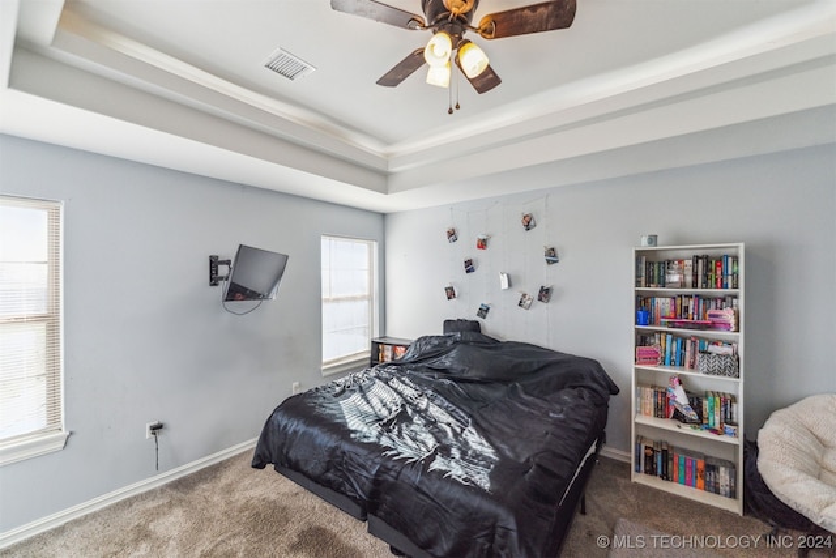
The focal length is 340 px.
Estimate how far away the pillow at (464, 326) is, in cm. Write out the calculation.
Edges: (442, 326), (481, 325)
Real size ~ 40.6 cm
Size in pixels = sqrt((481 - 442)**2 + (326 - 325)**2) = 39 px
Depth = focal length * real size / size in pixels = 340 * 40.6 / 39 = 353.9 cm
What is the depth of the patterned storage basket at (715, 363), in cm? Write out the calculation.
Edges: (696, 362), (739, 367)
Real size ~ 28.8 cm
Size in pixels = sqrt((739 - 696)**2 + (367 - 362)**2) = 43 px
Depth = focal length * real size / size in pixels = 340 * 28.8 / 43 = 227.7 cm
